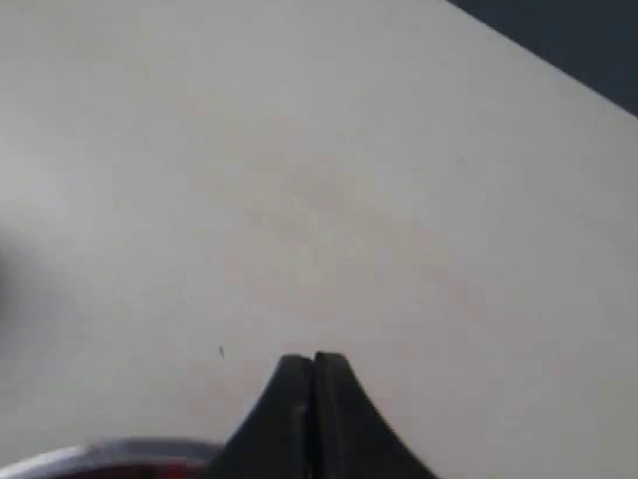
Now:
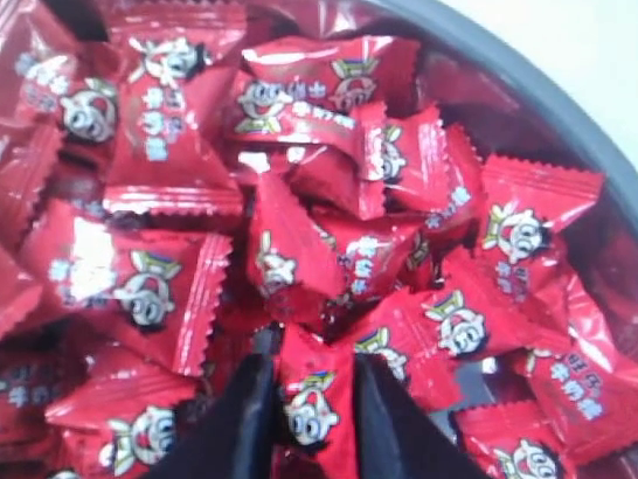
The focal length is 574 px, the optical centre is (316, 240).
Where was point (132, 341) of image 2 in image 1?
out of view
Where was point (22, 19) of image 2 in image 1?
out of view
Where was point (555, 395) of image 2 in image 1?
out of view
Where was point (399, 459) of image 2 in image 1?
on the gripper
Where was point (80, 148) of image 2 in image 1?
out of view
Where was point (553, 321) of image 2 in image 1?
out of view
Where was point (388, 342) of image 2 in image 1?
out of view
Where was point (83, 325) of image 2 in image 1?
out of view
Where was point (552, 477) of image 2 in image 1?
out of view
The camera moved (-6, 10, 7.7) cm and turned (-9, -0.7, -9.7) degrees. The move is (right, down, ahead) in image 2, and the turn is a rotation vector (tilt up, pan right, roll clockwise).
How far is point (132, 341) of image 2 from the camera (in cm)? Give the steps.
In image 1: out of view, so can't triangulate
Estimated depth: about 11.9 cm
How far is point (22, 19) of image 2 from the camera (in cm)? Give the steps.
In image 1: out of view, so can't triangulate
Estimated depth: about 11.9 cm
